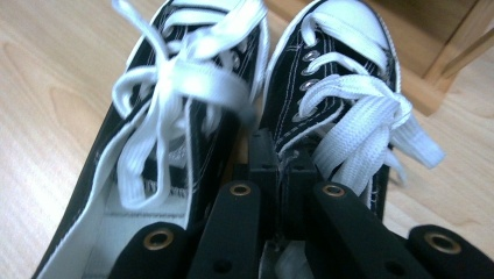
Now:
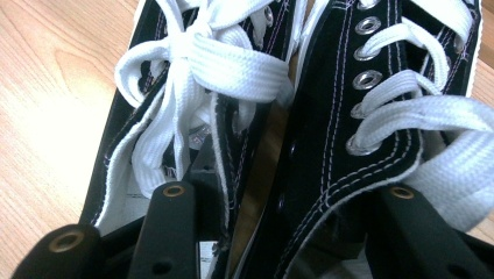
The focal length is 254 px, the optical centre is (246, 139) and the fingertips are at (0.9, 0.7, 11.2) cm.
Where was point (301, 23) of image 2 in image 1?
[263, 67]
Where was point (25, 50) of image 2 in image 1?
[22, 87]
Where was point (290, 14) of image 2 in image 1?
[255, 60]
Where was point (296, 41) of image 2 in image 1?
[259, 82]
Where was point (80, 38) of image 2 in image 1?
[75, 79]
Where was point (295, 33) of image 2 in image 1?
[258, 76]
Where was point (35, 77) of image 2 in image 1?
[28, 109]
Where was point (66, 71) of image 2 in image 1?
[59, 105]
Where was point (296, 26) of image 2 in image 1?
[259, 71]
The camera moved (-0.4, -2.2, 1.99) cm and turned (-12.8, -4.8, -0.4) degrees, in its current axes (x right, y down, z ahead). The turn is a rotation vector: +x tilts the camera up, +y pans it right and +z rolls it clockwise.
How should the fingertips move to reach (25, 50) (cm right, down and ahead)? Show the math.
In image 1: (22, 87)
Lens distortion: small
Without the rotation = (22, 87) rotated by (12.8, 4.8, 0.4) degrees = (44, 28)
Shift in y = 28 - 50 = -22 px
Pixels from centre = 28 - 139 = -111 px
Depth = (focal length · move down - pixels from centre · move ahead) / shift = (254 · (-2.2) - (-111) · 1.99) / (-22) = (-558.8 - (-220.89)) / (-22) = -337.91 / (-22) = 15.4 cm
Right of the camera ≈ -13.6 cm
Down from the camera ≈ -5.4 cm
From the fingertips = (right, down, depth) - fingertips = (-13.6, -5.4, 15.4) - (0.9, 0.7, 11.2) = (-14.5, -6.1, 4.2) cm
Between the fingers? no
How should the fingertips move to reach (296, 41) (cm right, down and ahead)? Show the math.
In image 1: (259, 82)
Lens distortion: small
Without the rotation = (259, 82) rotated by (12.8, 4.8, 0.4) degrees = (283, 18)
Shift in y = 18 - 41 = -23 px
Pixels from centre = 18 - 139 = -121 px
Depth = (focal length · move down - pixels from centre · move ahead) / shift = (254 · (-2.2) - (-121) · 1.99) / (-23) = (-558.8 - (-240.79)) / (-23) = -318.01 / (-23) = 13.8 cm
Right of the camera = (x - centre x) · depth / focal length = (296 - 246) · 13.8 / 254 = 2.7 cm
Down from the camera = (y - centre y) · depth / focal length = (41 - 139) · 13.8 / 254 = -5.3 cm
From the fingertips = (right, down, depth) - fingertips = (2.7, -5.3, 13.8) - (0.9, 0.7, 11.2) = (1.8, -6.0, 2.6) cm
Between the fingers? no
